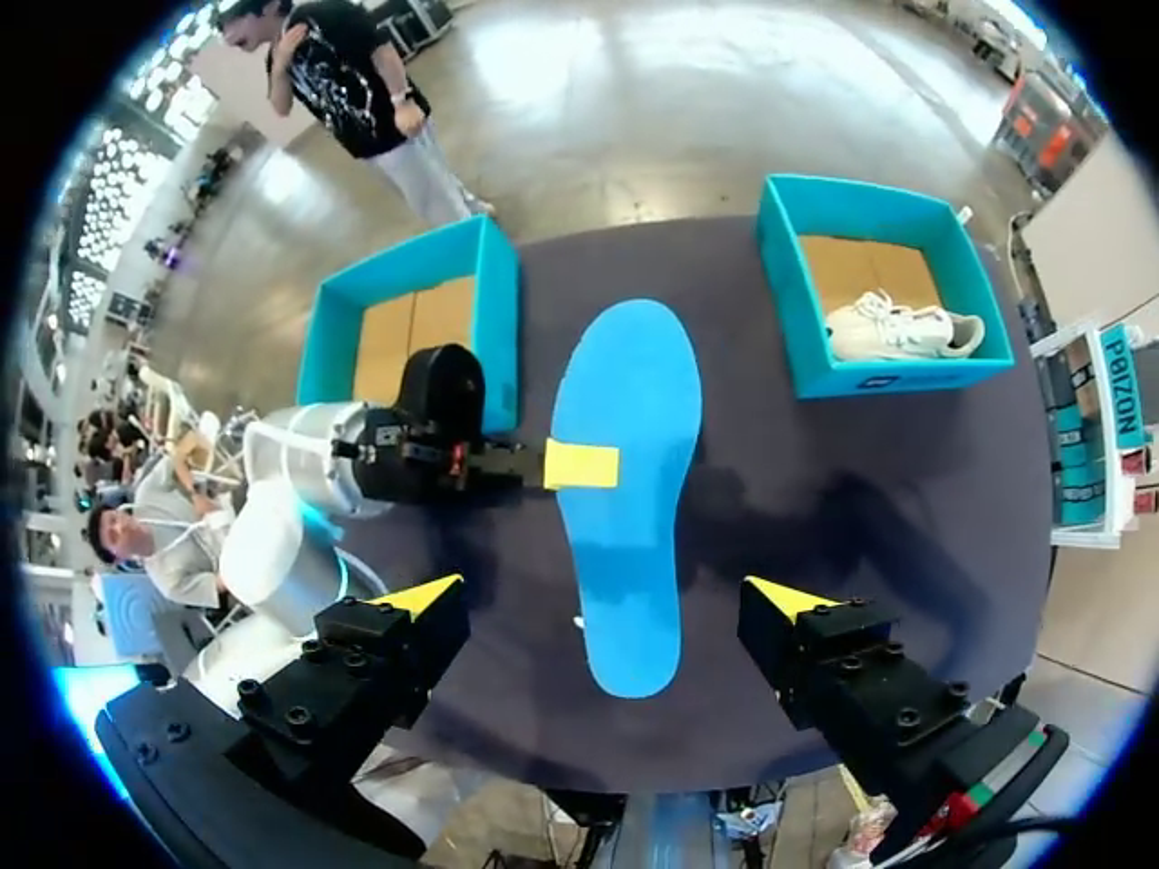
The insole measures 7.0 cm across.
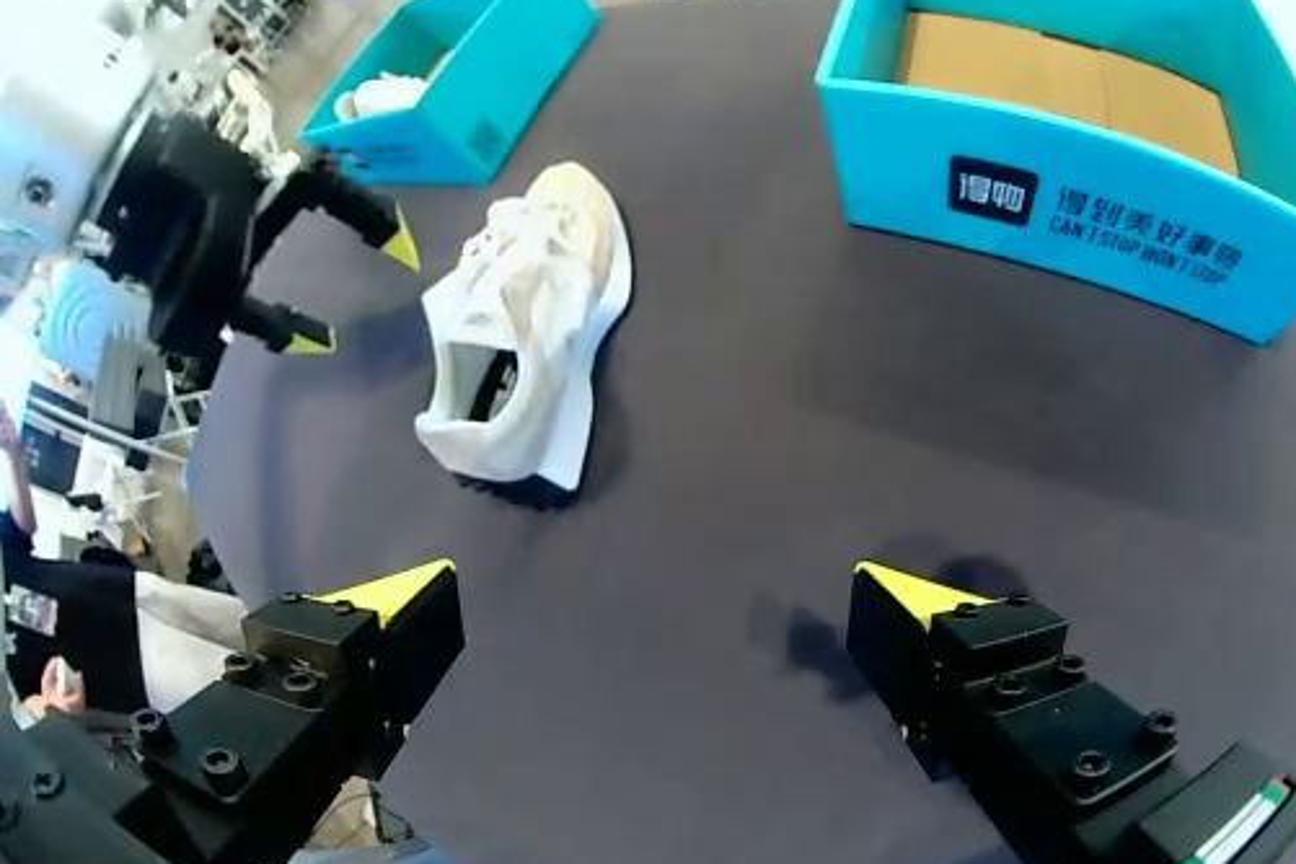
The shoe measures 14.2 cm across.
